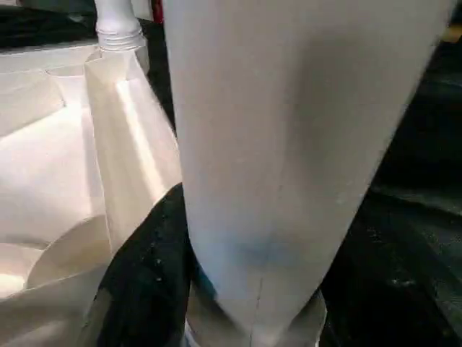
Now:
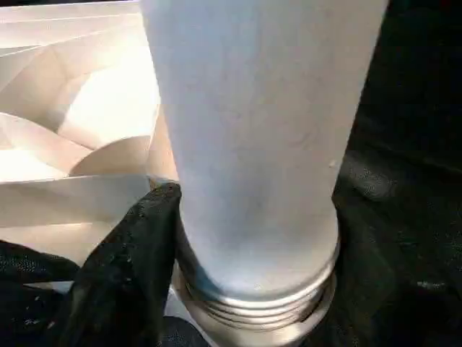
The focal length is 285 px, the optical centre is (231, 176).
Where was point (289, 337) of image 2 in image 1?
out of view
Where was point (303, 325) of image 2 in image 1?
out of view
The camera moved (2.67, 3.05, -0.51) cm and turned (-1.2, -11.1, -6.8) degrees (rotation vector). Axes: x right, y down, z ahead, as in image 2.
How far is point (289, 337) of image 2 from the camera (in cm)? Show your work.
In image 1: out of view, so can't triangulate
Estimated depth ≈ 7.8 cm
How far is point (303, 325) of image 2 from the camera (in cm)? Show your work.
In image 1: out of view, so can't triangulate
Estimated depth ≈ 7.8 cm
